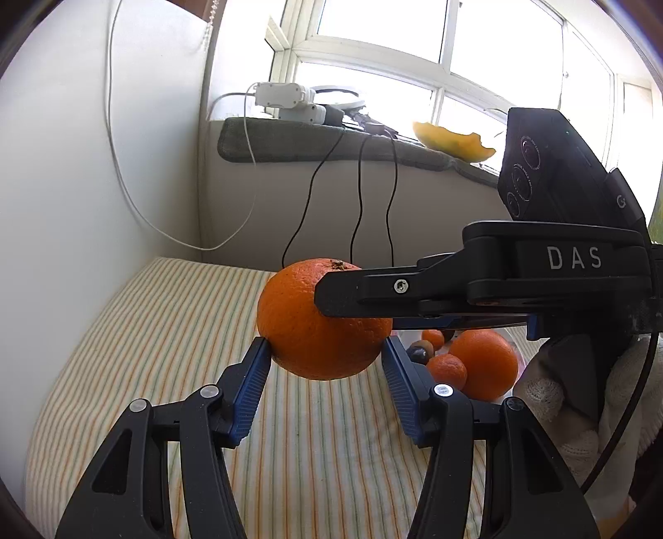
[request] At what distance from the camera does the striped cloth @ 166,331 appear? I need it in millimeters.
[reply] 221 millimetres.
[request] whats closer to the camera the spot at pixel 129,247 or the spot at pixel 128,157
[reply] The spot at pixel 128,157.
[request] distance from camera to the spot at pixel 156,92? I need it in millimeters.
[reply] 216 millimetres.
[request] What is the distance between the camera and the spot at pixel 448,411? I need it in millimeters.
[reply] 63 millimetres.
